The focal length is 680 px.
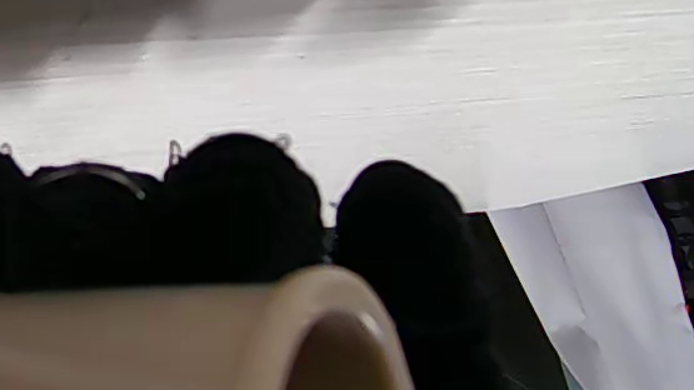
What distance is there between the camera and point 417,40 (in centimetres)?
13.4

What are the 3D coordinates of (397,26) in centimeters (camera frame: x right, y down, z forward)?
(0.8, -3.0, 12.4)

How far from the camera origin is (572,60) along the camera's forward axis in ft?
0.55

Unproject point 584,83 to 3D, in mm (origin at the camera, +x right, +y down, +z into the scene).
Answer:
(57, -29, 190)

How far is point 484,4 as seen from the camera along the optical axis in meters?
0.12

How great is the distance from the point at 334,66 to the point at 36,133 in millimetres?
72

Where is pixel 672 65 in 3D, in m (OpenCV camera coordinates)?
(0.076, -0.032, 0.188)

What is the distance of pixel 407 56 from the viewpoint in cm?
14.2

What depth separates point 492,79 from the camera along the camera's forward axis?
17.2 centimetres

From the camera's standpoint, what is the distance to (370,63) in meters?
0.14

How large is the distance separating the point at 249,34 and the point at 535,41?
0.204 feet

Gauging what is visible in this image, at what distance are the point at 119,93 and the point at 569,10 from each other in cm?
8.5

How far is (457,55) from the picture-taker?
0.15 m

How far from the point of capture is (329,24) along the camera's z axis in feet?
0.38

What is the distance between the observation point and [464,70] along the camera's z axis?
160 millimetres
